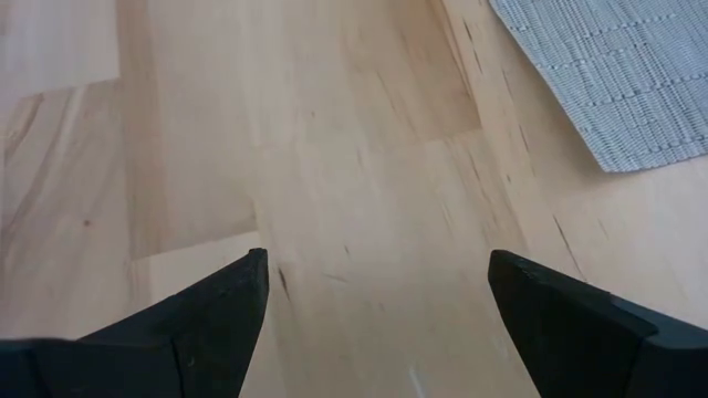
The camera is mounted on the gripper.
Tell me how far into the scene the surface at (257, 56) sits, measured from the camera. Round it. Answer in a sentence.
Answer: It's 15 cm away.
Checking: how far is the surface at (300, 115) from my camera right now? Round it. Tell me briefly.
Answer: Roughly 14 cm.
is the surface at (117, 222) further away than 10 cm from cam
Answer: yes
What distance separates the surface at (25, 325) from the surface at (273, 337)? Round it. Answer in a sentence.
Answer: I'd say 8 cm.
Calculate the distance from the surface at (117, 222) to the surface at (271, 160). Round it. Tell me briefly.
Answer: Just about 6 cm.
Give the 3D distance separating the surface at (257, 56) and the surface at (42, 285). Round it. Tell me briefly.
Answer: Just about 12 cm.
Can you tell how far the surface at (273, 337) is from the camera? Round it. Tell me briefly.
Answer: About 12 cm.
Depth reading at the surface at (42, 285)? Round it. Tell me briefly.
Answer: 12 cm.
